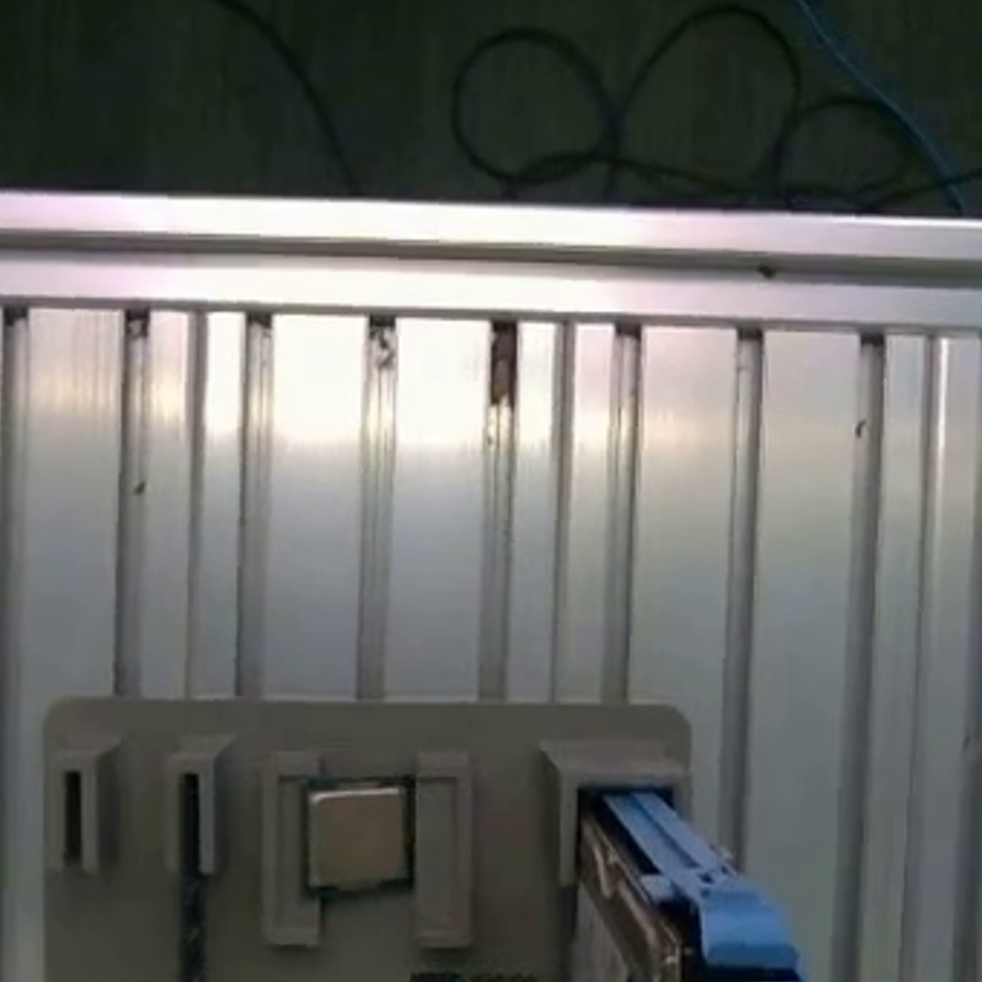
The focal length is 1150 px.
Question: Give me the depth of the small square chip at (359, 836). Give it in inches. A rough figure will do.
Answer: around 14 inches

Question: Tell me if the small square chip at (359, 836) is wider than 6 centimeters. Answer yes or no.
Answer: no

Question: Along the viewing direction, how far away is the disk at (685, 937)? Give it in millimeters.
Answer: around 226 millimeters

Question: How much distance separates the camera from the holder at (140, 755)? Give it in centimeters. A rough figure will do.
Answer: around 37 centimeters

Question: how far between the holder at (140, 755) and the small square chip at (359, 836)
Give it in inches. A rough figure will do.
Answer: around 3 inches

